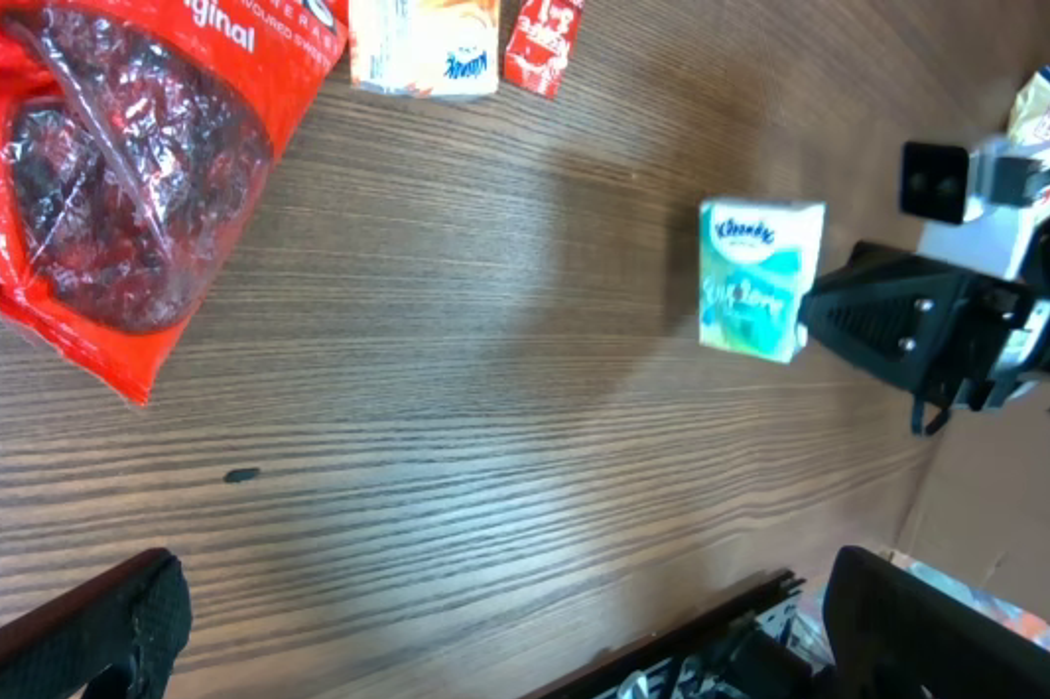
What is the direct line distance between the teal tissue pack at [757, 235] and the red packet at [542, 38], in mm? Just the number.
137
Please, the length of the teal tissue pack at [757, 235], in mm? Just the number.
79
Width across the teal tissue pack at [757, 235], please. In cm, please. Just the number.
5.6
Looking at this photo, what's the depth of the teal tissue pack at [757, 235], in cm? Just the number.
30.8
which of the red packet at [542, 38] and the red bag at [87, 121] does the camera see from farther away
red packet
